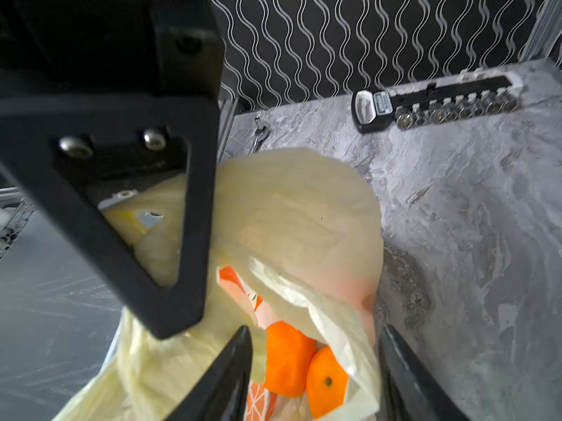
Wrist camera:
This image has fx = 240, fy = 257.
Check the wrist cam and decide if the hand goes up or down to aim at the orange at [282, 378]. down
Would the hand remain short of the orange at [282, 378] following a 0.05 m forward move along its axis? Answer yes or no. yes
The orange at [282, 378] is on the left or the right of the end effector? left
